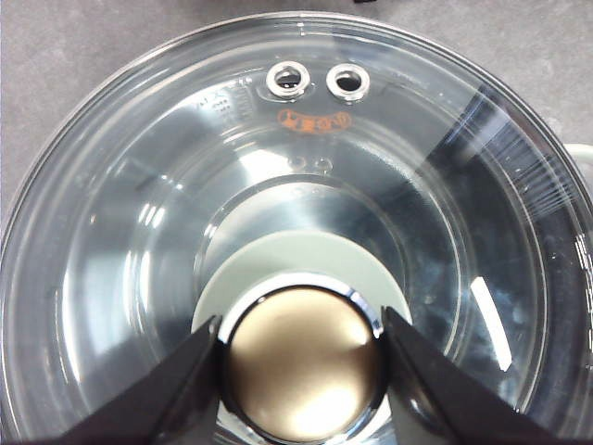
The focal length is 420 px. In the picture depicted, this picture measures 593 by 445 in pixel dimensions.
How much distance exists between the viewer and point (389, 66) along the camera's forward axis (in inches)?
6.80

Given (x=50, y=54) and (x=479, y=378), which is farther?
(x=50, y=54)

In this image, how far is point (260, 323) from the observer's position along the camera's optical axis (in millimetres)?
95

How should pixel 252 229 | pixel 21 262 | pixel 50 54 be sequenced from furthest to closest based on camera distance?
pixel 50 54 > pixel 252 229 > pixel 21 262

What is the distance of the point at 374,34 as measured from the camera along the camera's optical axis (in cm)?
16.8

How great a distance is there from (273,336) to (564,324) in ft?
0.417

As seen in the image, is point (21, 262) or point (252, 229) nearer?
point (21, 262)

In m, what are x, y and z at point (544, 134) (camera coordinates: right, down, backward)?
(0.090, -0.033, -0.161)

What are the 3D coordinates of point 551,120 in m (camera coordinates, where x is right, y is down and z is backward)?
(0.175, -0.073, -0.305)

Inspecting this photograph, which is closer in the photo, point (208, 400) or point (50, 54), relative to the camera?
point (208, 400)

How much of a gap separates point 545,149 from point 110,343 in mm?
188

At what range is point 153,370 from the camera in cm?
8.2

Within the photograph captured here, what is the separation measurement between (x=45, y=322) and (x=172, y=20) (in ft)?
0.787

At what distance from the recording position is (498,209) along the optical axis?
181mm

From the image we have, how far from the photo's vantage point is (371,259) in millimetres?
127

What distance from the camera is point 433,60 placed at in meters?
0.169

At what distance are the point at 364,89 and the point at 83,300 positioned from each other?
5.61 inches

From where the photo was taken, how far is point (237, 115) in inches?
7.26

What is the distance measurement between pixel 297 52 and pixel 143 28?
0.194 metres

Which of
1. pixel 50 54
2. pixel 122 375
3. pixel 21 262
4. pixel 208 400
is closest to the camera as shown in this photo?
pixel 208 400

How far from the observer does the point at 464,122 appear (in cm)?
17.5

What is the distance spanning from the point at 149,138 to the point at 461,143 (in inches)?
5.15

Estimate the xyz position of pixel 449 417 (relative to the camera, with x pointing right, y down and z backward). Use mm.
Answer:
(23, 32, -68)
